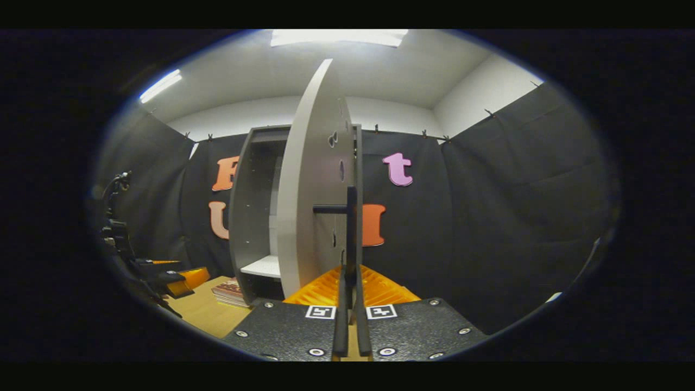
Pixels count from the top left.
Q1. Could you tell me how far apart the surface at column 273, row 307 and the surface at column 295, row 146 really are? Answer in millimeters. A rough figure will do. Answer in a sentence.
A1. It comes to 117 mm.

Q2. Please report the distance between the lens and the surface at column 423, row 302. Answer in millimeters. A rough figure will do. Tell me briefly.
A2. About 63 mm from the camera.

Q3. What distance separates the surface at column 254, row 161 from the camera? Answer in millimeters. A rough figure will do. Tell me briefly.
A3. Approximately 540 mm.

Q4. What is the depth value of the surface at column 273, row 307? Answer in millimeters. A rough figure will do. Tell me briefly.
A4. Roughly 61 mm.

Q5. Find the depth of the surface at column 295, row 146. Answer in millimeters. A rough figure will do. Tell me briefly.
A5. Roughly 118 mm.

Q6. Looking at this photo, is the surface at column 289, row 265 or the surface at column 286, row 304 farther from where the picture was taken? Answer in a sentence.
A6. The surface at column 289, row 265 is deeper.

Q7. dist the surface at column 289, row 265 to the surface at column 423, row 302? Answer in millimeters. A rough figure will do. Tell me briefly.
A7. About 84 mm apart.

